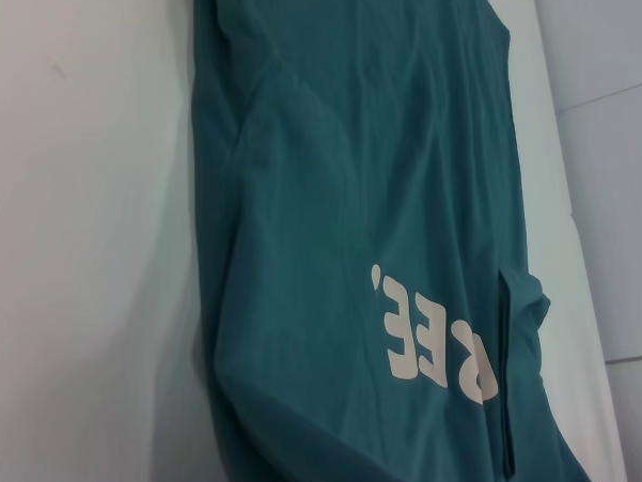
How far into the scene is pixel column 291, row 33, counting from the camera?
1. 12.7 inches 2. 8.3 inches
1

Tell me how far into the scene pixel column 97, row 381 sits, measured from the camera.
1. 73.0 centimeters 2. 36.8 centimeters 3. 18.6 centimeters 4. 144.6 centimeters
3

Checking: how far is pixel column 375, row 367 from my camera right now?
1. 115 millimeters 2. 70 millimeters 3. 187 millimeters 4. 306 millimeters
4

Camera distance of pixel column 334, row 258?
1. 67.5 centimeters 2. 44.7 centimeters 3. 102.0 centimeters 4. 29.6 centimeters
4

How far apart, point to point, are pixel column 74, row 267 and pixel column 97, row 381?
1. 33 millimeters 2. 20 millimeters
1

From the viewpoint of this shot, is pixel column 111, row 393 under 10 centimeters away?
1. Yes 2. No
2

